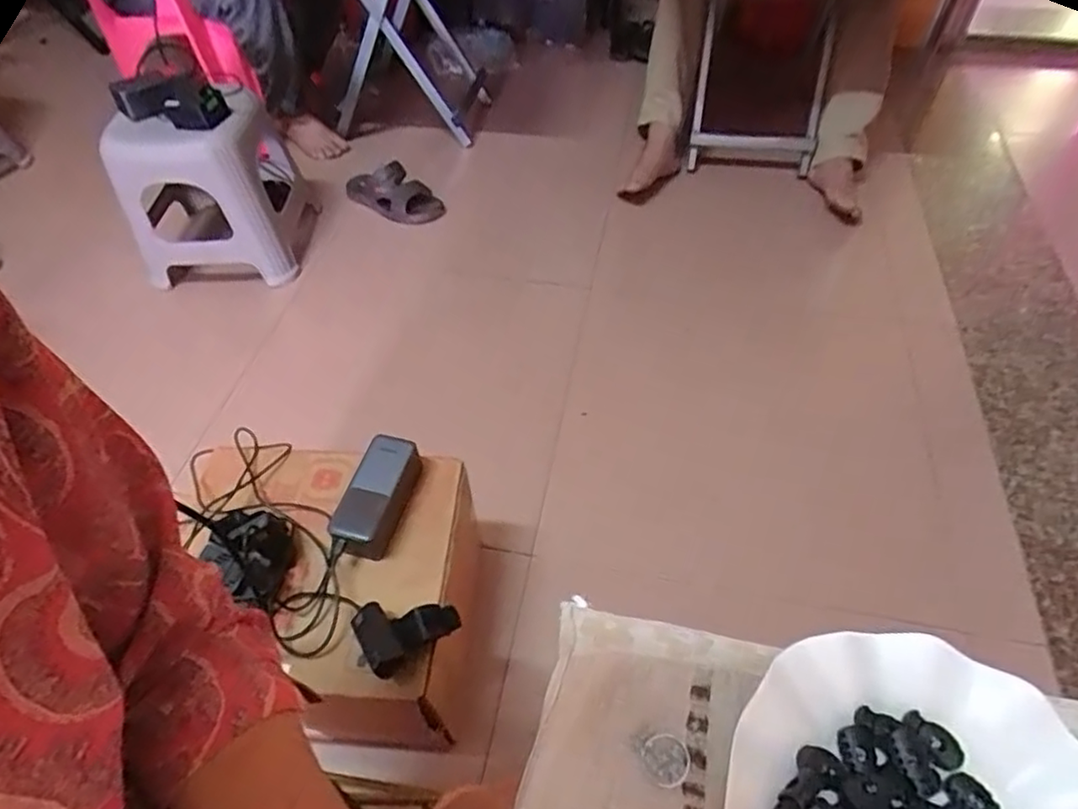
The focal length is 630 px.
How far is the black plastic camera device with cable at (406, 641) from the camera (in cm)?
62.1
